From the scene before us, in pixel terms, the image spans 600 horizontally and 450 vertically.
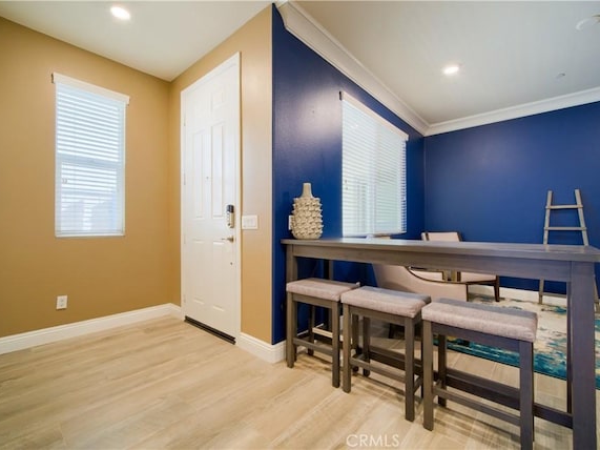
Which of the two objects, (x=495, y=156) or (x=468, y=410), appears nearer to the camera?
(x=468, y=410)

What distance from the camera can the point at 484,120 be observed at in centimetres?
444

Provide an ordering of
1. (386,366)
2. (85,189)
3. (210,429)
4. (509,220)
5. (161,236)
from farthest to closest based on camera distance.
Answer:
1. (509,220)
2. (161,236)
3. (85,189)
4. (386,366)
5. (210,429)

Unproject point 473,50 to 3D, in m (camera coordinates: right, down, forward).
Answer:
(1.71, -1.72, 2.79)

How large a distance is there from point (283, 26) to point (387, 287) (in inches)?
94.8

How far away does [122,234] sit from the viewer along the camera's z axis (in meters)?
2.95

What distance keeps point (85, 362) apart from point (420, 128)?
17.5 ft

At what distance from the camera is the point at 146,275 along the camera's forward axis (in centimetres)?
313

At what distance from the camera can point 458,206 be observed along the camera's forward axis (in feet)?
15.5

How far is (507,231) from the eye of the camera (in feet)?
14.1

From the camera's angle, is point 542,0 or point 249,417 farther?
point 542,0

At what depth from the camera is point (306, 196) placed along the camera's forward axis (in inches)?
88.1

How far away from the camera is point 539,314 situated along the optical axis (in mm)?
3401

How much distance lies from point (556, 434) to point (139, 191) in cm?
378

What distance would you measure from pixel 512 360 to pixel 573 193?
2.99m

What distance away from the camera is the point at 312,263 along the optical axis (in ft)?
8.28

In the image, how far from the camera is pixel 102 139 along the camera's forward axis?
2821 mm

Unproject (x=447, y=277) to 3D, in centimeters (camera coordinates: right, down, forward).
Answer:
(185, 66, 355)

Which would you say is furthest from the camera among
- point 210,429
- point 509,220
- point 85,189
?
point 509,220

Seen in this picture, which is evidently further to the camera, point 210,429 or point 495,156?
point 495,156

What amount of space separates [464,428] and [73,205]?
3.48m

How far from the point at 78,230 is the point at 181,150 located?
1.29 meters

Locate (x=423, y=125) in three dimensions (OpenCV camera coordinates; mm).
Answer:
(2133, -1713, 4846)
